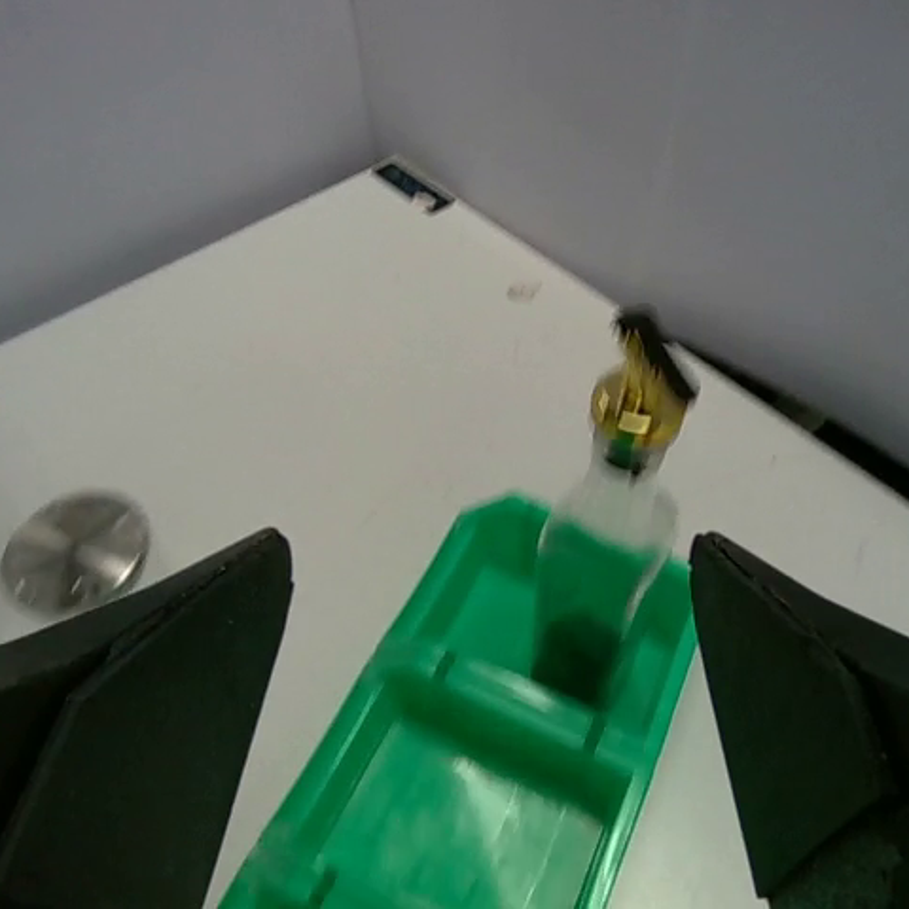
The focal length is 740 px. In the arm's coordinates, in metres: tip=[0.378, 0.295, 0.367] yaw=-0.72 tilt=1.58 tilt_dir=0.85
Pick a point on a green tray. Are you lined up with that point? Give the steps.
Green tray: at (459, 786)
Spot straight below the gripper: (490, 888)
Offset right in the picture ~ -0.021 m
Offset up in the picture ~ 0.054 m
Picture right, in the arm's axes = (cos(yaw), sin(yaw)) = (cos(-0.72), sin(-0.72)) = (0.752, -0.659)
Picture up, in the arm's axes = (-sin(yaw), cos(yaw)) = (0.659, 0.752)
Move = offset right * picture right + offset up * picture up = -0.021 * (0.752, -0.659) + 0.054 * (0.659, 0.752) = (0.020, 0.054) m
New position = tip + move = (0.378, 0.295) + (0.020, 0.054) = (0.398, 0.349) m
Distance to move = sqrt(0.020**2 + 0.054**2) = 0.058 m
Lined up (within 0.02 m)? 0.058 >= 0.02, so no
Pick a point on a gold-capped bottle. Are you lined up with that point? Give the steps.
Gold-capped bottle: at (606, 540)
Spot straight below the gripper: (490, 888)
Offset right in the picture ~ 0.048 m
Offset up in the picture ~ 0.102 m
Picture right, in the arm's axes = (cos(yaw), sin(yaw)) = (cos(-0.72), sin(-0.72)) = (0.752, -0.659)
Picture up, in the arm's axes = (-sin(yaw), cos(yaw)) = (0.659, 0.752)
Move = offset right * picture right + offset up * picture up = 0.048 * (0.752, -0.659) + 0.102 * (0.659, 0.752) = (0.103, 0.045) m
New position = tip + move = (0.378, 0.295) + (0.103, 0.045) = (0.481, 0.340) m
Distance to move = sqrt(0.103**2 + 0.045**2) = 0.112 m
Lined up (within 0.02 m)? 0.112 >= 0.02, so no
